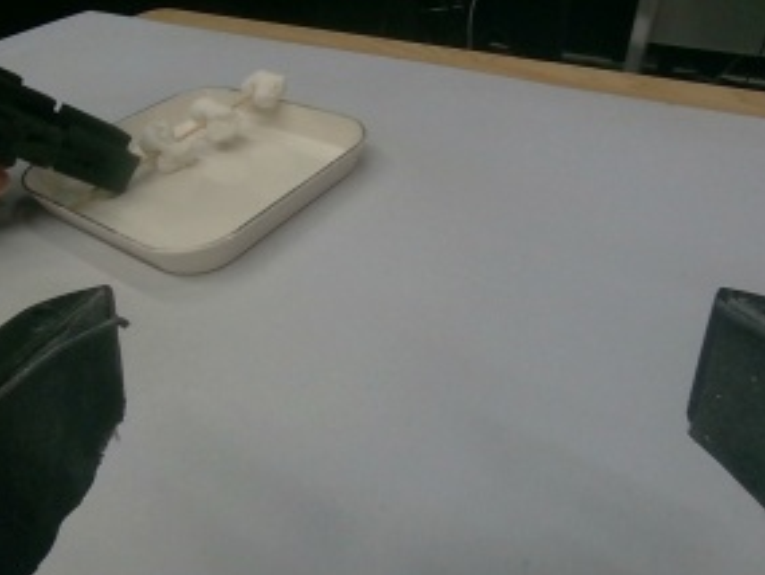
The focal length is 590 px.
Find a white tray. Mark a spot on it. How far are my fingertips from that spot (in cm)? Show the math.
Where the fingertips would meet: pixel (391, 310), depth ≈ 11.2 cm
White tray: pixel (189, 216), depth ≈ 30.1 cm
Ahead = object depth - fingertip depth = 30.1 - 11.2 = 18.9 cm
Right of the fingertips ≈ -8.9 cm
Down from the fingertips ≈ -3.7 cm
Distance = √(ahead² + right² + down²) = √(18.9² + (-8.9)² + (-3.7)²) = 21.2 cm
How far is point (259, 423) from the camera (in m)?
0.200
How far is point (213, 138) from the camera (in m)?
0.365
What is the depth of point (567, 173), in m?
0.313
